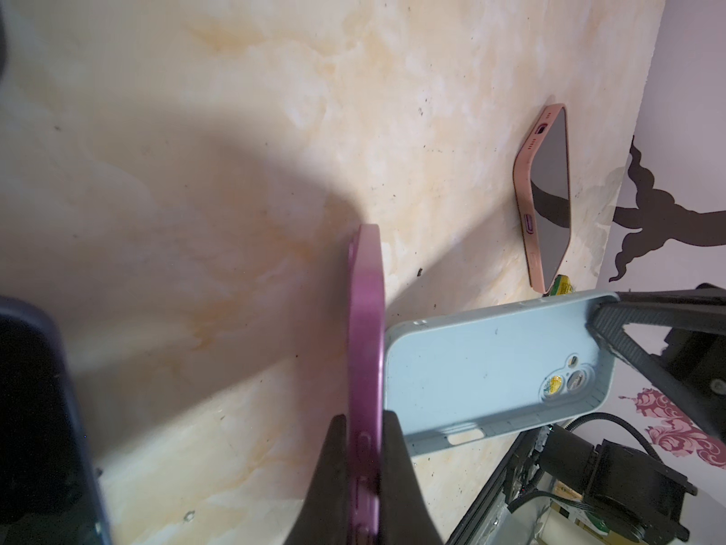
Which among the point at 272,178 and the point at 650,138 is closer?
the point at 272,178

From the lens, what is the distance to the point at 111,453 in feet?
0.271

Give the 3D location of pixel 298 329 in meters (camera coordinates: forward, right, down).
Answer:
(0.116, -0.024, 0.020)

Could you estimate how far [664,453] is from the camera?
627mm

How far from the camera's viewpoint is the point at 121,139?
6.7 cm

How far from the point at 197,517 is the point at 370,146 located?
13.9 centimetres

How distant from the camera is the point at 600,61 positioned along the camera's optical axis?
289 mm

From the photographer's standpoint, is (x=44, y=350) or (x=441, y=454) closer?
(x=44, y=350)

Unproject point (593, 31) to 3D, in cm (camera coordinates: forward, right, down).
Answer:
(25.8, 20.0, -19.5)

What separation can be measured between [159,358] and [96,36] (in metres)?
0.072

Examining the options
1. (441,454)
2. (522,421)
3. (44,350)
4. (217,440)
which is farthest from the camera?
(441,454)

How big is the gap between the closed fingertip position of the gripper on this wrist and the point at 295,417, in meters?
0.041

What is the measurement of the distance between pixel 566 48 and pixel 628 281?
548 millimetres

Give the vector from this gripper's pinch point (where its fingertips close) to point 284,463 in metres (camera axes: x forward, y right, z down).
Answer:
(0.032, -0.030, 0.026)

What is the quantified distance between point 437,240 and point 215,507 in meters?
0.145

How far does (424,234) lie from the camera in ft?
0.517

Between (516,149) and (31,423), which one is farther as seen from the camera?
(516,149)

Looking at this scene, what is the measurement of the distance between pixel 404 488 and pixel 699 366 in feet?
0.680

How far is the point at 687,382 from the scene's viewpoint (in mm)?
175

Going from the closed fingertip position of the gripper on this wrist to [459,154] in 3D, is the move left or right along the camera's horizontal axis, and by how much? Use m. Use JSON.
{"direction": "right", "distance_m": 0.054}

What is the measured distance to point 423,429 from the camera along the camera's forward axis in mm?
175

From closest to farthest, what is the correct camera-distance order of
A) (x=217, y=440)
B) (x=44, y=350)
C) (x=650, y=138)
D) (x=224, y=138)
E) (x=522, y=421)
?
(x=44, y=350), (x=224, y=138), (x=217, y=440), (x=522, y=421), (x=650, y=138)

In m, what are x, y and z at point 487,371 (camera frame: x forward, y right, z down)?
(0.174, 0.070, 0.052)

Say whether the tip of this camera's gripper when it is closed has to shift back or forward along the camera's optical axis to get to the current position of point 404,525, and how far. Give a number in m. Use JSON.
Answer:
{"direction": "back", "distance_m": 0.038}

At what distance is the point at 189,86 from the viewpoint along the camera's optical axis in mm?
73

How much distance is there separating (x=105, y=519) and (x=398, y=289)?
0.124 metres

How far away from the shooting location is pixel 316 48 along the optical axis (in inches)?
3.65
